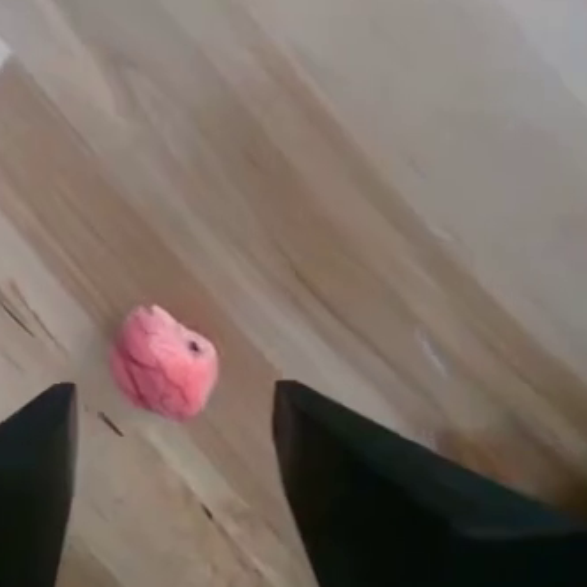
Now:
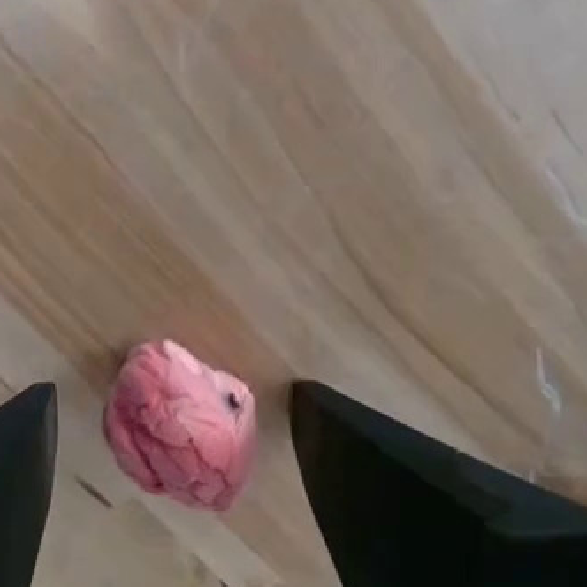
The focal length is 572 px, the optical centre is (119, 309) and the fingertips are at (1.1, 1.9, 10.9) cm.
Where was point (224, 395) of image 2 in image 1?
[187, 340]
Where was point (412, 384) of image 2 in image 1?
[331, 347]
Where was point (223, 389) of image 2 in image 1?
[188, 337]
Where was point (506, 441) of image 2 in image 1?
[410, 401]
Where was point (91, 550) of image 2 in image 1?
[108, 474]
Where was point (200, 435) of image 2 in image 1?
[165, 360]
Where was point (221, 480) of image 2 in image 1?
[180, 394]
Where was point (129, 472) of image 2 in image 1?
[123, 388]
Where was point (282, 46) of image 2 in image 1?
[229, 118]
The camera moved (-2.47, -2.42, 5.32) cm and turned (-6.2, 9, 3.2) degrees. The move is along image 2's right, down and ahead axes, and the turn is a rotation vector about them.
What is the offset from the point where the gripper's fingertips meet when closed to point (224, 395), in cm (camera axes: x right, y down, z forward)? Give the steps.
Same point in image 1: (187, 340)
Lens distortion: small
Without the rotation = (187, 340) rotated by (6.2, -9, -3.2) degrees = (97, 277)
Shift in x = 97 - 224 = -127 px
Pixels from centre = 97 - 119 = -22 px
Depth = (focal length × move right - pixels from centre × move ahead) / shift = (572 × (-2.47) - (-22) × 5.32) / (-127) = (-1412.84 - (-117.04)) / (-127) = -1295.8 / (-127) = 10.2 cm
Right of the camera = (x - centre x) × depth / focal length = (224 - 119) × 10.2 / 572 = 1.9 cm
Down from the camera = (y - centre y) × depth / focal length = (395 - 309) × 10.2 / 572 = 1.5 cm
From the fingertips = (right, down, depth) - fingertips = (1.9, 1.5, 10.2) - (1.1, 1.9, 10.9) = (0.8, -0.4, -0.7) cm
Between the fingers? yes
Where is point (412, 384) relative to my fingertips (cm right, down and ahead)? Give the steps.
Same point in image 1: (331, 347)
Lens distortion: small
Without the rotation = (331, 347) rotated by (6.2, -9, -3.2) degrees = (234, 276)
Shift in x = 234 - 412 = -178 px
Pixels from centre = 234 - 119 = 115 px
Depth = (focal length × move right - pixels from centre × move ahead) / shift = (572 × (-2.47) - 115 × 5.32) / (-178) = (-1412.84 - 611.8) / (-178) = -2024.64 / (-178) = 11.4 cm
Right of the camera = (x - centre x) × depth / focal length = (412 - 119) × 11.4 / 572 = 5.8 cm
Down from the camera = (y - centre y) × depth / focal length = (384 - 309) × 11.4 / 572 = 1.5 cm
From the fingertips = (right, down, depth) - fingertips = (5.8, 1.5, 11.4) - (1.1, 1.9, 10.9) = (4.7, -0.4, 0.5) cm
Between the fingers? maybe
